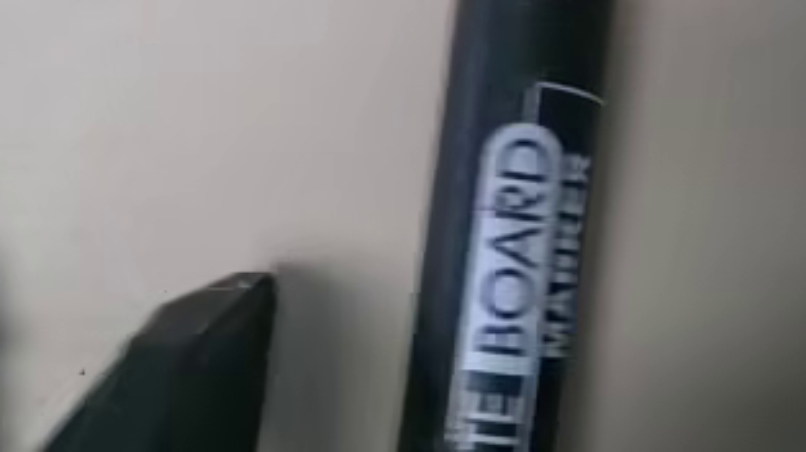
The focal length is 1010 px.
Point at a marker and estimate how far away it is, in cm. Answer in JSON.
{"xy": [514, 175], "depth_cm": 11.2}
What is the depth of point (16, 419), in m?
0.12
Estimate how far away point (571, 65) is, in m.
0.11
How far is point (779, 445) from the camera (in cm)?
12.0
